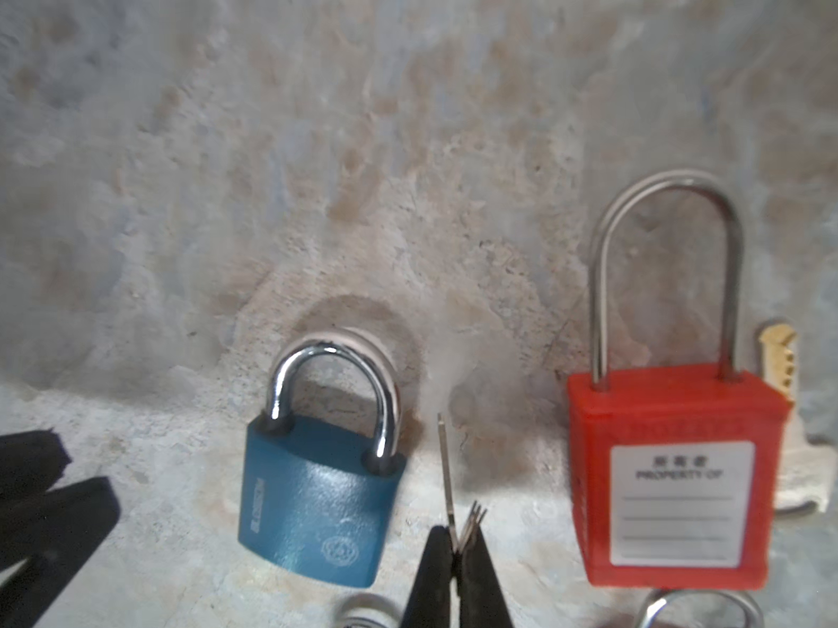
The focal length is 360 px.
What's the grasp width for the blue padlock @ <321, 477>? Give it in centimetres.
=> 4.4 centimetres or so.
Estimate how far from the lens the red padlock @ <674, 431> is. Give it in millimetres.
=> 74 millimetres or so.
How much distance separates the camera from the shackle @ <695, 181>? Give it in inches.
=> 3.0 inches or so.
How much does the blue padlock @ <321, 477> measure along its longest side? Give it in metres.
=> around 0.069 metres
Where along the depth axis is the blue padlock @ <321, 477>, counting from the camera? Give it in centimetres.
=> 9.5 centimetres from the camera.
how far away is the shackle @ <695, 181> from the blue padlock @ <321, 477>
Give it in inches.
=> I get 4.4 inches.
